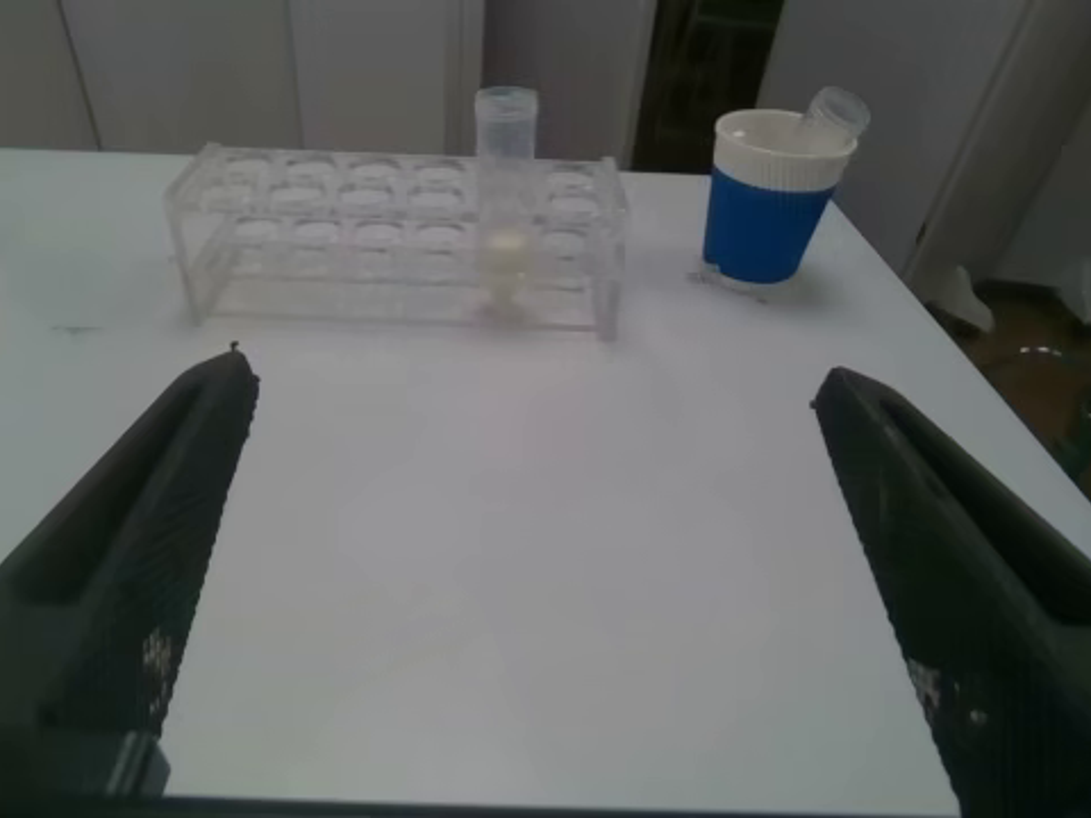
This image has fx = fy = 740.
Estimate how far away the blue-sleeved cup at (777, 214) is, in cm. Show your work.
Physical span ≈ 10.3 cm
Endpoints: (770, 285), (789, 111)
Span in pixels = √((789 − 770)² + (285 − 111)²) = 175 px
Distance from the camera = focal length × physical span / span in pixels = 740 × 10.3 / 175 = 43.6 cm
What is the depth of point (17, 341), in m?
0.40
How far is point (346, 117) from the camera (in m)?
1.24
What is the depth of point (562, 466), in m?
0.34
